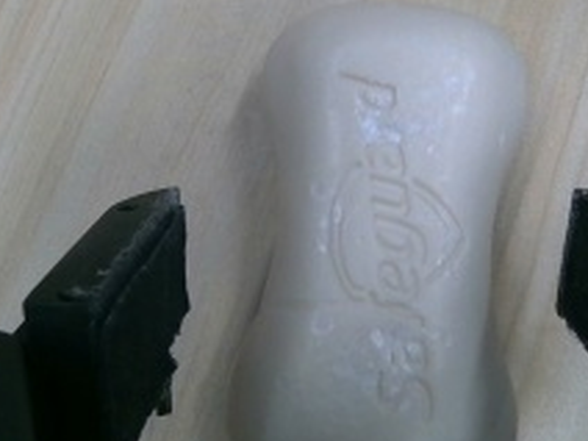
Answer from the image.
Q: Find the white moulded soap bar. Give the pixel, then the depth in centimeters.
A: [386, 262], 9.9cm
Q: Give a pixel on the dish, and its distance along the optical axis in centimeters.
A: The camera can't see the dish from here.
